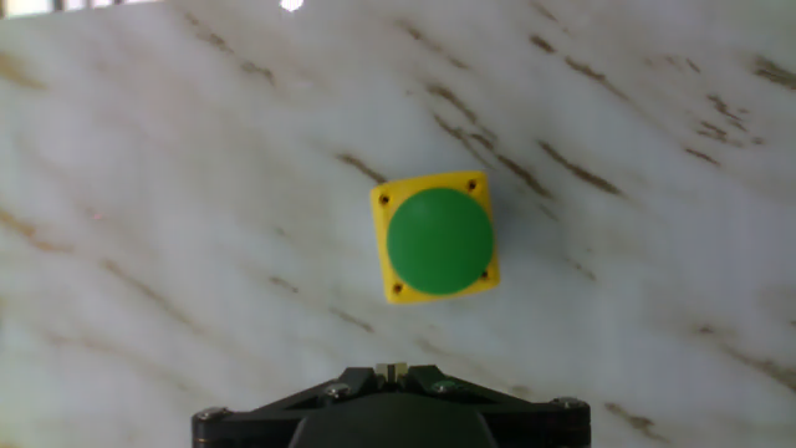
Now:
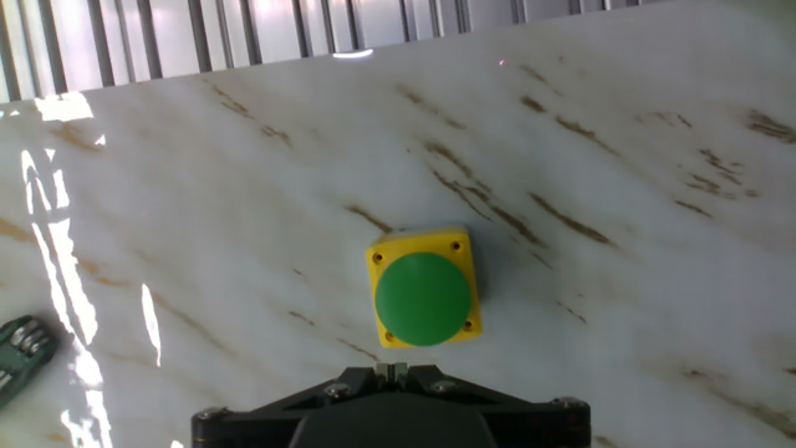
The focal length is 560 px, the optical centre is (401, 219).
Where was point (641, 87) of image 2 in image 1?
[650, 30]
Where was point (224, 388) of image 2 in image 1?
[191, 369]
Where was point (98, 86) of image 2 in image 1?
[44, 11]
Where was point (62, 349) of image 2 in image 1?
out of view
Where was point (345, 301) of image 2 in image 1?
[335, 263]
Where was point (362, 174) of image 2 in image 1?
[356, 119]
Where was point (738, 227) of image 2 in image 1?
[745, 175]
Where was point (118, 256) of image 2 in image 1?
[62, 215]
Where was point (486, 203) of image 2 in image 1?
[492, 151]
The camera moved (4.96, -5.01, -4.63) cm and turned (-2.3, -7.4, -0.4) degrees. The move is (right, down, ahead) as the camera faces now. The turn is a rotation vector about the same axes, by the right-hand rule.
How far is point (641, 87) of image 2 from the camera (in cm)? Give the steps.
In image 1: (650, 30)
Lens distortion: small
Corrected for the turn = (650, 30) rotated by (2.3, 7.4, 0.4) degrees = (749, -8)
Disparity in x = 749 - 641 = 108 px
Pixels from centre = 749 - 401 = 348 px
Depth = (focal length * move right - pixels from centre * move ahead) / disparity = (560 * 4.96 - 348 * (-4.63)) / 108 = (2777.6 - (-1611.24)) / 108 = 4388.84 / 108 = 40.6 cm
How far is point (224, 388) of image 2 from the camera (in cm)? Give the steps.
In image 1: (191, 369)
Lens distortion: small
Corrected for the turn = (191, 369) rotated by (2.3, 7.4, 0.4) degrees = (271, 339)
Disparity in y = 339 - 388 = -49 px
Pixels from centre = 339 - 219 = 120 px
Depth = (focal length * move down - pixels from centre * move ahead) / disparity = (560 * (-5.01) - 120 * (-4.63)) / (-49) = (-2805.6 - (-555.6)) / (-49) = -2250 / (-49) = 45.9 cm
